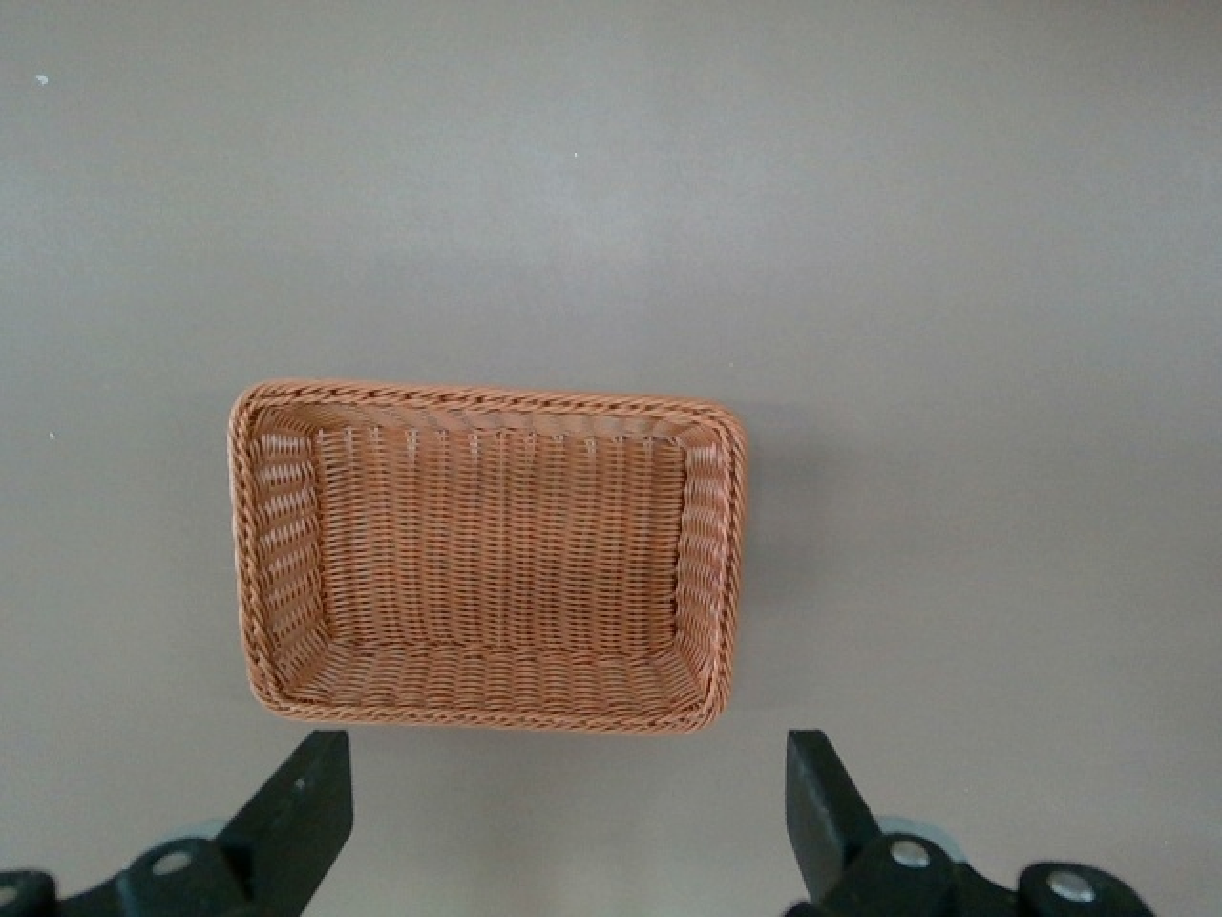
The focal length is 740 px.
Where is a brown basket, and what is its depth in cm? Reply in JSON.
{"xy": [464, 554], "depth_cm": 56.2}
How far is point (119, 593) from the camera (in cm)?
56.7
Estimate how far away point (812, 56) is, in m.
0.498
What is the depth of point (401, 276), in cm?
52.3
